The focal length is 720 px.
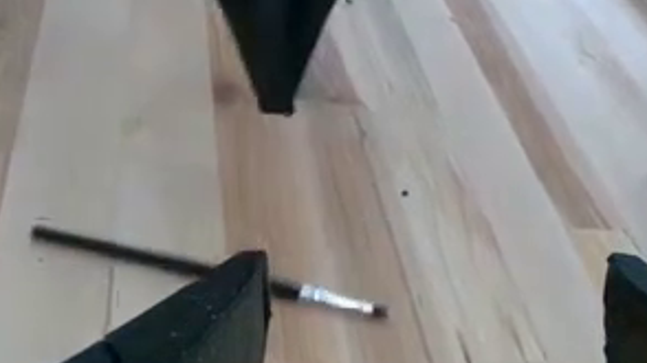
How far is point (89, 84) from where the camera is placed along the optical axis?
352 mm

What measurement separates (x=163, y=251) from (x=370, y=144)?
0.13 meters

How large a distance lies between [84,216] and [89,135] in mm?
49

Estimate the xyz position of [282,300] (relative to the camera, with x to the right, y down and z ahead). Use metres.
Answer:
(-0.016, 0.047, 0.287)

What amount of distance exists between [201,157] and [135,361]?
267 millimetres

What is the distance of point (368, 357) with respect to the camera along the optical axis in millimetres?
278

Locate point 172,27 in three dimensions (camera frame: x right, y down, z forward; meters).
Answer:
(-0.084, -0.086, 0.404)

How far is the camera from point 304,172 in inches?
13.56

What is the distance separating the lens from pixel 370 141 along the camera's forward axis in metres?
0.38

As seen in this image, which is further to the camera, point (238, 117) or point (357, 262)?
point (238, 117)

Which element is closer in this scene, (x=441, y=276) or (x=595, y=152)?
(x=441, y=276)

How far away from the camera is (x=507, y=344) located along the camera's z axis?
0.30 metres

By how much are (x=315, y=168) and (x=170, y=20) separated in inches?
5.23

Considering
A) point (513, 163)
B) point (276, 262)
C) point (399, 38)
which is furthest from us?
point (399, 38)

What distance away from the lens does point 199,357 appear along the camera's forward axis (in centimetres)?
7.6

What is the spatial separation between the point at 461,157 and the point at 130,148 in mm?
170

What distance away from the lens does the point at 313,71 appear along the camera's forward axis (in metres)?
0.41

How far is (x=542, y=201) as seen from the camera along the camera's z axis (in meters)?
0.38

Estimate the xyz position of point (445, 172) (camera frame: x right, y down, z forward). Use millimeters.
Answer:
(64, -5, 371)

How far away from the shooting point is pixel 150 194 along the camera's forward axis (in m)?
0.31

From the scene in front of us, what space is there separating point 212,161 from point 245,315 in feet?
0.81

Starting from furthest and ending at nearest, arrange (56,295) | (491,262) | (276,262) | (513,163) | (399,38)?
(399,38) > (513,163) > (491,262) > (276,262) > (56,295)

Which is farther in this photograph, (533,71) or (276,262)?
(533,71)
